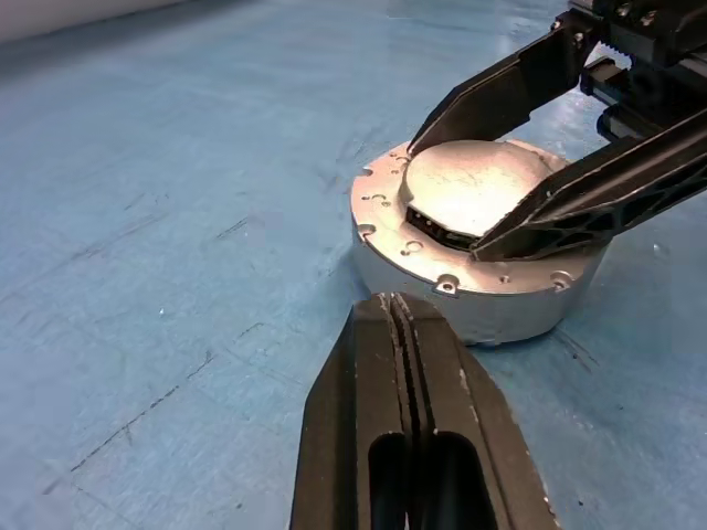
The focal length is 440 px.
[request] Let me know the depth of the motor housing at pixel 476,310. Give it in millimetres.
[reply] Roughly 138 mm.
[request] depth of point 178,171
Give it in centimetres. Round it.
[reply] Roughly 25 cm.
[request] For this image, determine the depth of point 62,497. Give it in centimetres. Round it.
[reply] Roughly 12 cm.
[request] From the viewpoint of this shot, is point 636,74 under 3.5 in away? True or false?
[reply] False.
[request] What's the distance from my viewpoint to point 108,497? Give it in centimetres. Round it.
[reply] Roughly 12 cm.
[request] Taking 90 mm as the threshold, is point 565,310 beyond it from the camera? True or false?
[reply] True.
